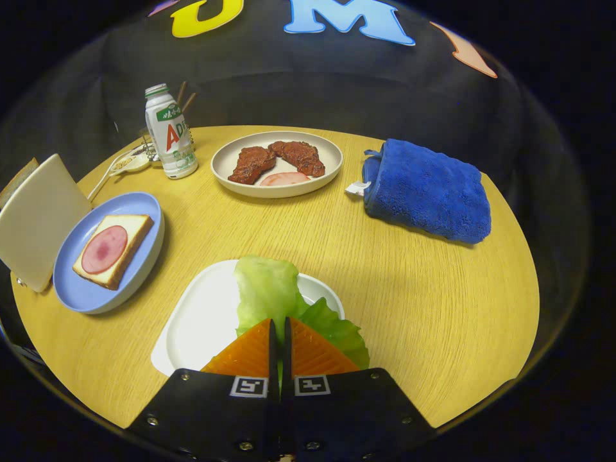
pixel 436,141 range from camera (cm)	45
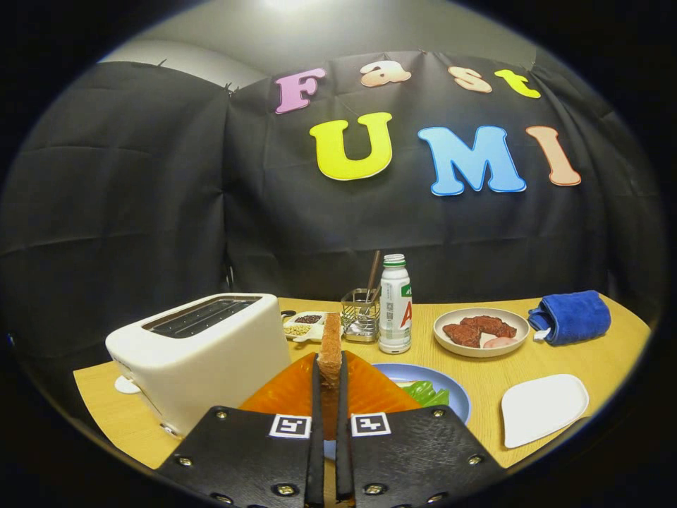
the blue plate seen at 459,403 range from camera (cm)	18
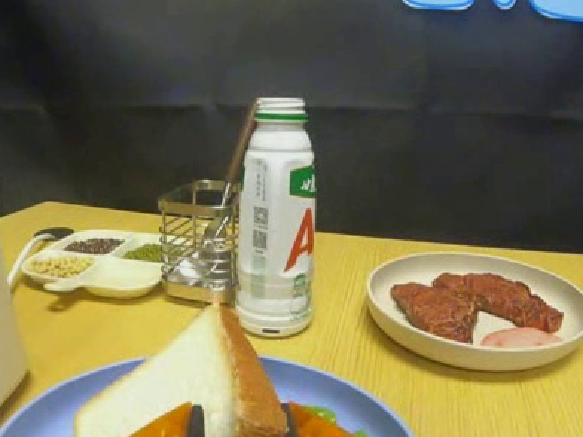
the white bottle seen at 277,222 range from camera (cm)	36
